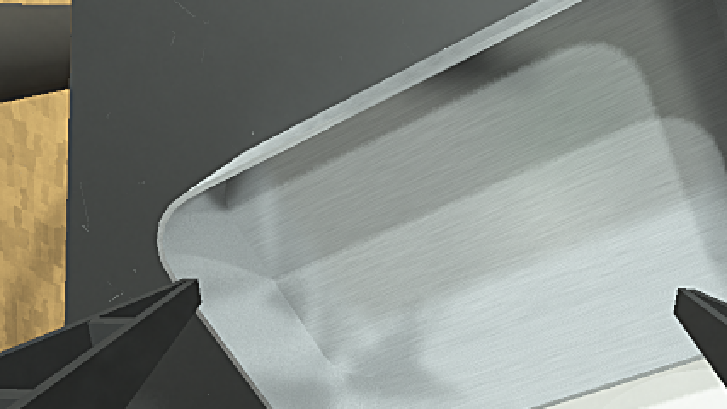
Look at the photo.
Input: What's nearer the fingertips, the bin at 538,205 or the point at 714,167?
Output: The hand is nearer to either the bin at 538,205 or the point at 714,167, and that one is the bin at 538,205.
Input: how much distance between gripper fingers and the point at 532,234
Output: The separation between the fingertips and the point at 532,234 measures 0.165 m.
